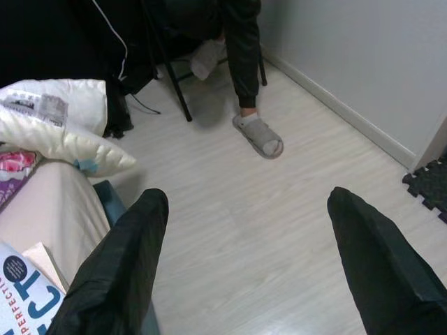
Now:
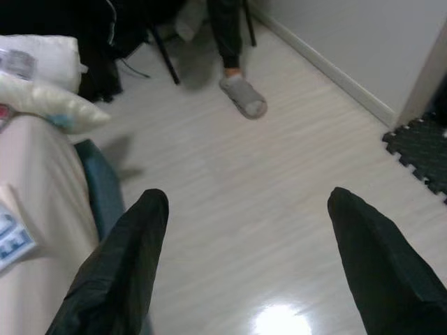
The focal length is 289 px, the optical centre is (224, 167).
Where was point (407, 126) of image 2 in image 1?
[426, 168]
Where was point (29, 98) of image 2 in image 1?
[60, 144]
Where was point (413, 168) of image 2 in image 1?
[438, 211]
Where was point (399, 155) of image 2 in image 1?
[422, 198]
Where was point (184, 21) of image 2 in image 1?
[199, 62]
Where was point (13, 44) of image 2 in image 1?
[46, 88]
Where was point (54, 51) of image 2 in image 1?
[84, 94]
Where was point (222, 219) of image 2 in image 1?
[246, 265]
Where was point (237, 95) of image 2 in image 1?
[253, 134]
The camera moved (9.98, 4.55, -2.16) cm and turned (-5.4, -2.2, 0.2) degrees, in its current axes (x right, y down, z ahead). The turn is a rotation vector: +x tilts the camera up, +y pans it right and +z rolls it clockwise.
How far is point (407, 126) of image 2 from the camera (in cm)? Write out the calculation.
Same point in image 1: (426, 168)
Lens distortion: small
Corrected for the turn = (426, 168) rotated by (5.4, 2.2, -0.2) degrees = (444, 140)
Disparity in x = 444 - 407 = 37 px
Pixels from centre = 444 - 224 = 220 px
Depth = (focal length × move right - pixels from centre × move ahead) / disparity = (289 × 9.98 - 220 × (-2.16)) / 37 = (2884.22 - (-475.2)) / 37 = 3359.42 / 37 = 90.8 cm
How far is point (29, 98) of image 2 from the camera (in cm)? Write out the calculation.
Same point in image 1: (60, 144)
Lens distortion: small
Corrected for the turn = (60, 144) rotated by (5.4, 2.2, -0.2) degrees = (72, 118)
Disparity in x = 72 - 29 = 43 px
Pixels from centre = 72 - 224 = -152 px
Depth = (focal length × move right - pixels from centre × move ahead) / disparity = (289 × 9.98 - (-152) × (-2.16)) / 43 = (2884.22 - 328.32) / 43 = 2555.9 / 43 = 59.4 cm
